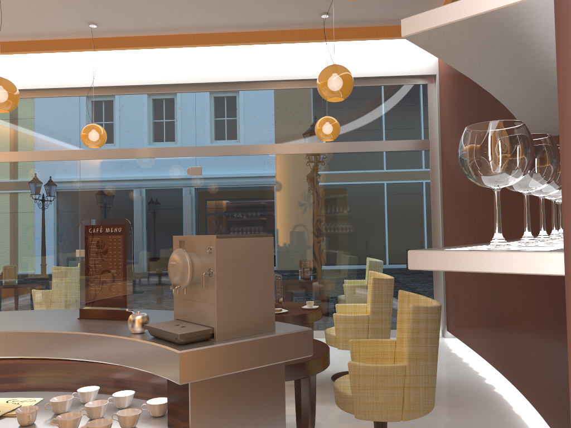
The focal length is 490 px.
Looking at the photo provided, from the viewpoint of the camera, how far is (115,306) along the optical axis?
2.04 meters

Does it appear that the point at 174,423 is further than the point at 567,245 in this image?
Yes

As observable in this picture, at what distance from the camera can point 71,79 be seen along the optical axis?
686 centimetres

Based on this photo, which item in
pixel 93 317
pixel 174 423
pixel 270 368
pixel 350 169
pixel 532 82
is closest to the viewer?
pixel 532 82

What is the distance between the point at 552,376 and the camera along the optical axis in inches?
126

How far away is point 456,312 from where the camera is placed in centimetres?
603

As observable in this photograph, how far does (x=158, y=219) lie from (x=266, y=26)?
293cm

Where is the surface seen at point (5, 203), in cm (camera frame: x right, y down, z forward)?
(-393, -14, 694)

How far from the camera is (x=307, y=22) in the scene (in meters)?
6.05

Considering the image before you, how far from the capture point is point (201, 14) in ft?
18.9

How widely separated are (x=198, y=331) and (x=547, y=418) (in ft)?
9.53

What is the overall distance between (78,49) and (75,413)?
5.89 m

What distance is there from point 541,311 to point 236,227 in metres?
4.16

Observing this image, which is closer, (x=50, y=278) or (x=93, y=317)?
(x=93, y=317)

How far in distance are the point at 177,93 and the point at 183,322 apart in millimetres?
5667

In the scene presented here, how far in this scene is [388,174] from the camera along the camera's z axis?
668 cm

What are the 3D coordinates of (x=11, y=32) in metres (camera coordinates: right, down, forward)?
(-3.42, -2.27, 6.18)

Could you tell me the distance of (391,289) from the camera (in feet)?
15.2

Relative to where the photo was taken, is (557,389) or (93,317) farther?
(557,389)

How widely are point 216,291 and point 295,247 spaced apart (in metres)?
5.15

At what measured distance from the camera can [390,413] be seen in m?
2.81

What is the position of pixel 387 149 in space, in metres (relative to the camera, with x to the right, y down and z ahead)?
(1.37, -0.88, 6.68)

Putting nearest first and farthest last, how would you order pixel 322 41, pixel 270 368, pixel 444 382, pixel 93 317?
pixel 270 368 → pixel 93 317 → pixel 444 382 → pixel 322 41
